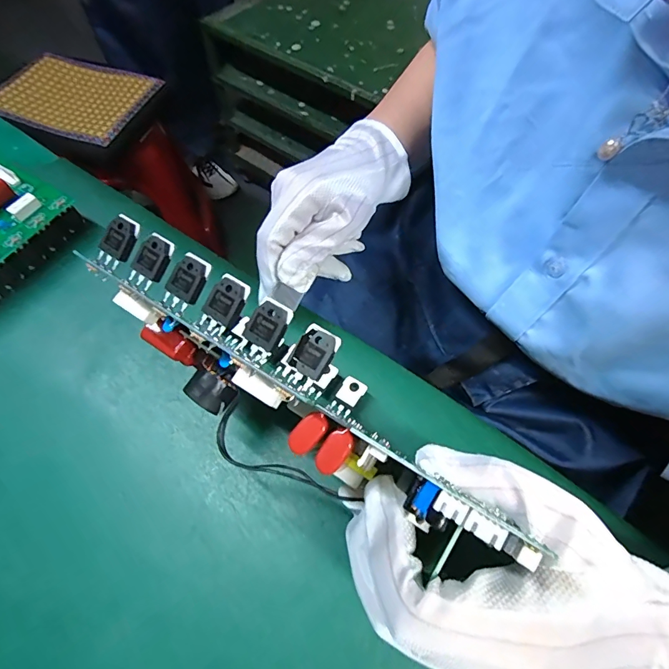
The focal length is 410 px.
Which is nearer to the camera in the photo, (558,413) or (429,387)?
(429,387)

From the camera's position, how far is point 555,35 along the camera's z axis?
225mm

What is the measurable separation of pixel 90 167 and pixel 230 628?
0.866m

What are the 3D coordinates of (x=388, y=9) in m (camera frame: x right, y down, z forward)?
(0.141, -0.846, 1.073)

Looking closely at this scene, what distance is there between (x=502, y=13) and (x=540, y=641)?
310 mm

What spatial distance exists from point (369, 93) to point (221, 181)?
0.625 metres

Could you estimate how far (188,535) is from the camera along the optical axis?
25.0 cm

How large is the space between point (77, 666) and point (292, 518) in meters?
0.133

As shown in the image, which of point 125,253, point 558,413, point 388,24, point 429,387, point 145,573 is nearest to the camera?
point 125,253

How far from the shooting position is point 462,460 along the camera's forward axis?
18.3 centimetres

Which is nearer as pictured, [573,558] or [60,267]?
[573,558]

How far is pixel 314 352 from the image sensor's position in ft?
0.546

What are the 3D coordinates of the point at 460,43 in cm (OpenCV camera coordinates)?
(8.0, -18.6, 26.3)

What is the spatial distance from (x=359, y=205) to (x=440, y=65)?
4.22 inches

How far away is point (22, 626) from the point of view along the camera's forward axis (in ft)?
0.746

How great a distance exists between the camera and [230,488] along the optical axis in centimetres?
26.0

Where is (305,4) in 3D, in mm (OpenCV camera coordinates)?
(-76, -863, 1078)

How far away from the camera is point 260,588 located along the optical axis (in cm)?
23.5

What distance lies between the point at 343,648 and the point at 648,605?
0.143 meters

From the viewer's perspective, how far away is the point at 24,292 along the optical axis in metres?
0.337

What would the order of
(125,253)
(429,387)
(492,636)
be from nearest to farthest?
(492,636), (125,253), (429,387)

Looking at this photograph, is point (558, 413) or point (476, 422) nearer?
point (476, 422)

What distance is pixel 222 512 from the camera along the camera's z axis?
25.5 centimetres
